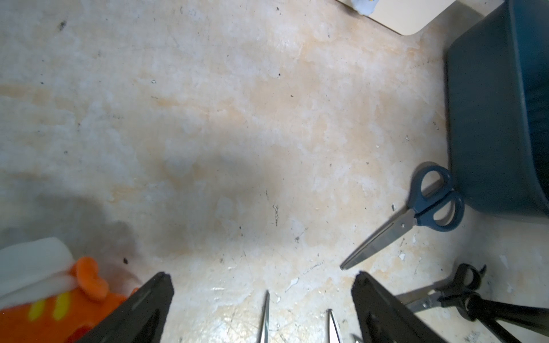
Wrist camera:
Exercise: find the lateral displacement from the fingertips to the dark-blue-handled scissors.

16.4 cm right

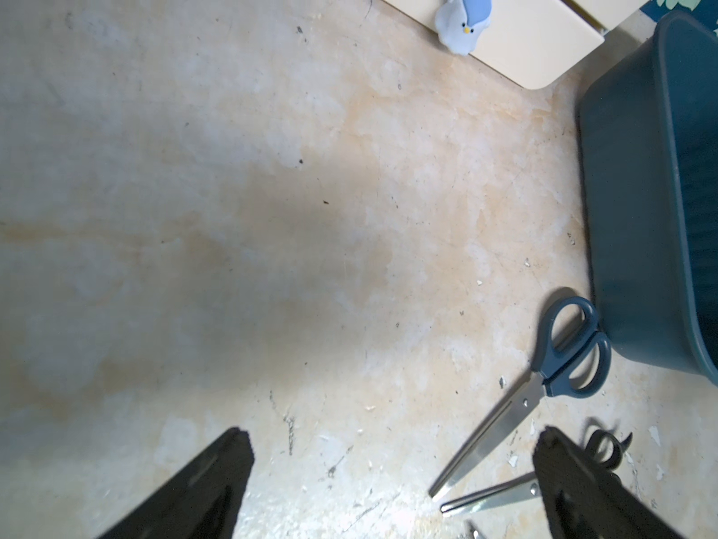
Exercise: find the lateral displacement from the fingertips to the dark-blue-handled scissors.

10.4 cm right

